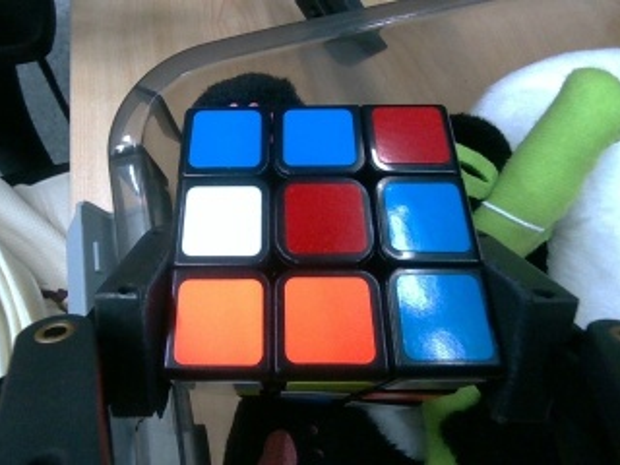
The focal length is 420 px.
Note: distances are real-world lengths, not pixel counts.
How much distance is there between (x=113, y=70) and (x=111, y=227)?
0.22m

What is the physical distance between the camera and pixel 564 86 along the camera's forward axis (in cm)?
11.3

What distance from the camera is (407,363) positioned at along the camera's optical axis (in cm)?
6.8

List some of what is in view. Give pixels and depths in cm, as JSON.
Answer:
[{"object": "cube", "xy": [328, 241], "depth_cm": 7.6}]

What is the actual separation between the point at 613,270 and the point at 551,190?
32 mm

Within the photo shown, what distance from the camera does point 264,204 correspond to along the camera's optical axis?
0.256 ft

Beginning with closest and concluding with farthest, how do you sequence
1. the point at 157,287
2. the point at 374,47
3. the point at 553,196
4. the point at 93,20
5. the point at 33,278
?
the point at 157,287, the point at 553,196, the point at 374,47, the point at 33,278, the point at 93,20

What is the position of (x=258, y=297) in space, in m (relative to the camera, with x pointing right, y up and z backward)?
(-0.009, -0.011, -0.071)

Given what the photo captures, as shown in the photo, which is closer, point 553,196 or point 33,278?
point 553,196

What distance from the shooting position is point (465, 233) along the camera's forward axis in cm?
7.9

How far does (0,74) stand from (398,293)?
480mm

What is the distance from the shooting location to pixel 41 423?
0.147 ft

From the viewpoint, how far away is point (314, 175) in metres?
0.08

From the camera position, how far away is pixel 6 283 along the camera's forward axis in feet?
0.88

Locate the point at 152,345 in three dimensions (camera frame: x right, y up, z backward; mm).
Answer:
(-25, -18, -65)

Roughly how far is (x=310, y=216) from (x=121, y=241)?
0.06m

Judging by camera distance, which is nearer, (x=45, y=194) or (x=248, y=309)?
(x=248, y=309)

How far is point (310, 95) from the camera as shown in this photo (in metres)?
0.15
